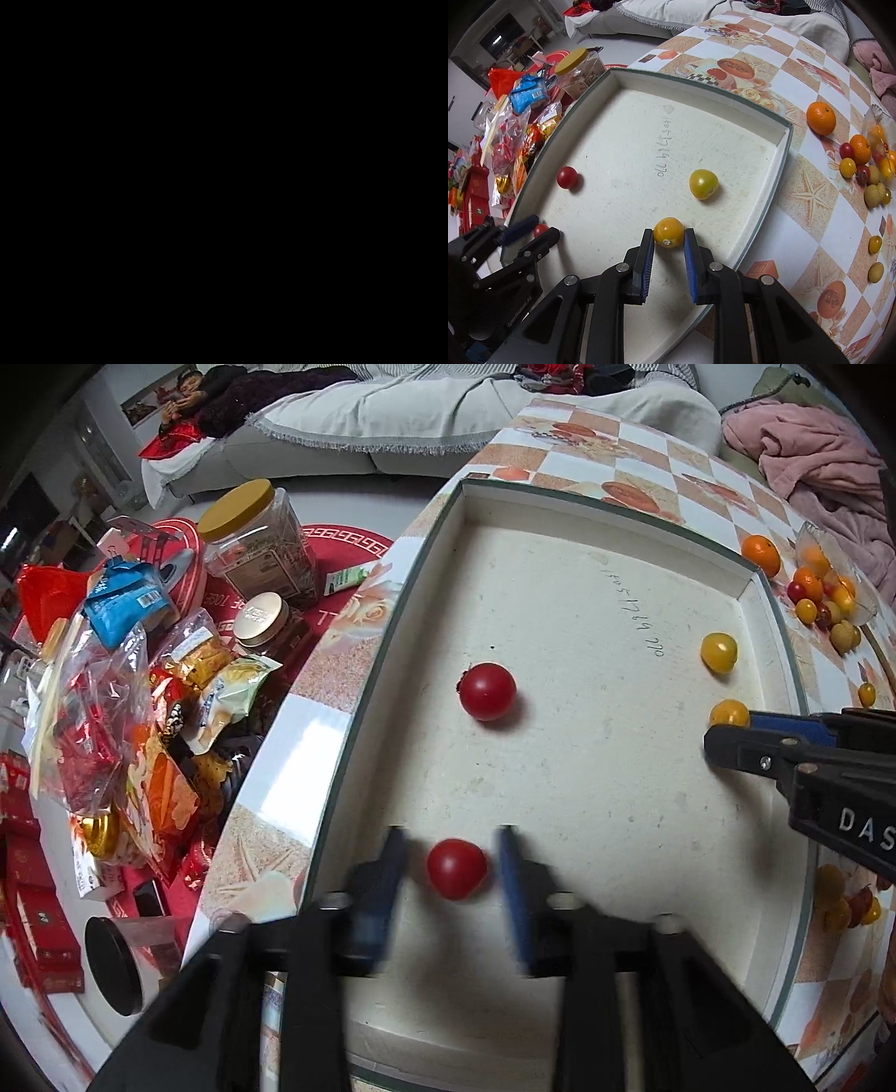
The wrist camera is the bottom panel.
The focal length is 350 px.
Is the spot at pixel <449, 559> nearer to the camera than the spot at pixel <560, 931>, or the other way round?
A: the spot at pixel <449, 559>
B: the spot at pixel <560, 931>
Answer: B: the spot at pixel <560, 931>
Quick one: depth of the shallow cream tray seen at <588, 599>?
A: 11.2 inches
B: 19.4 inches
C: 6.5 inches
Answer: C: 6.5 inches
Checking: how far is the spot at pixel <419, 952> from my camera right now?
A: 4.7 inches
B: 8.3 inches
Answer: A: 4.7 inches
